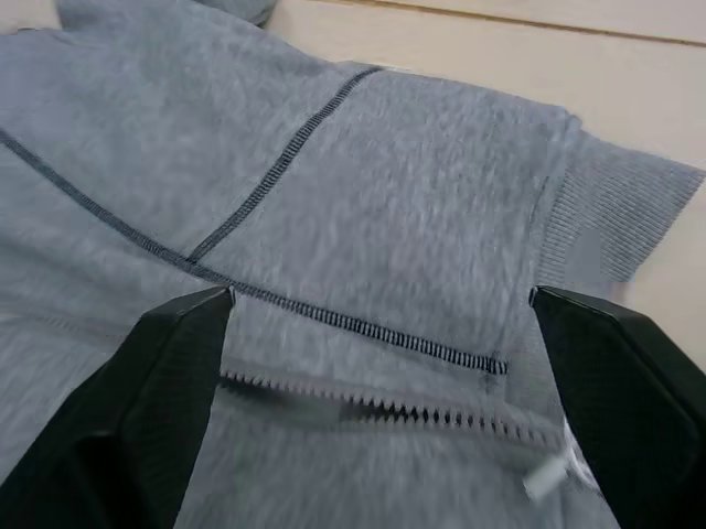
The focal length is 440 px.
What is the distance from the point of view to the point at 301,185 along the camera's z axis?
6.17 inches

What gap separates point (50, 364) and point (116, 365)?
8.7 centimetres

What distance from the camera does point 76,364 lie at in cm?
12.9

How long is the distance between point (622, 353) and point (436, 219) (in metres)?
0.082

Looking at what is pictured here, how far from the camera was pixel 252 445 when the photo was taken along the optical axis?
114mm

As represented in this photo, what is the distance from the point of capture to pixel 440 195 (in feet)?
0.482

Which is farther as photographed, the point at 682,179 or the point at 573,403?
the point at 682,179

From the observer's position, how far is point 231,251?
15.1 centimetres

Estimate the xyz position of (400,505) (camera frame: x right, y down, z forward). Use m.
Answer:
(0.013, 0.059, 0.105)

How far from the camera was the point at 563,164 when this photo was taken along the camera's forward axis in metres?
0.146

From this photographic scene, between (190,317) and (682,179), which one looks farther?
(682,179)

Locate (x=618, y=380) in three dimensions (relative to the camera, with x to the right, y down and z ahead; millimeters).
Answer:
(43, 19, 69)

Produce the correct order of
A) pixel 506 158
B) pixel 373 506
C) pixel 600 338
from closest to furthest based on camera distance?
pixel 600 338, pixel 373 506, pixel 506 158

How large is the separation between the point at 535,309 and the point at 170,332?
0.254 feet

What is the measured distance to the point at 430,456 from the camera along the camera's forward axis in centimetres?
10.8

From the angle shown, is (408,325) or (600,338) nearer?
(600,338)

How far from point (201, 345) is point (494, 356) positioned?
0.085 m

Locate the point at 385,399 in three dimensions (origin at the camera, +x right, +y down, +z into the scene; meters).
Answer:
(0.010, 0.036, 0.116)

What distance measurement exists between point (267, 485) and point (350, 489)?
2.1 centimetres

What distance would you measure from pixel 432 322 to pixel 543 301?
0.042m

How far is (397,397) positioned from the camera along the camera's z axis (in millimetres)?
116

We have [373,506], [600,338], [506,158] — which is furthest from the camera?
[506,158]

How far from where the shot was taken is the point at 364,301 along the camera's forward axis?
0.452 feet
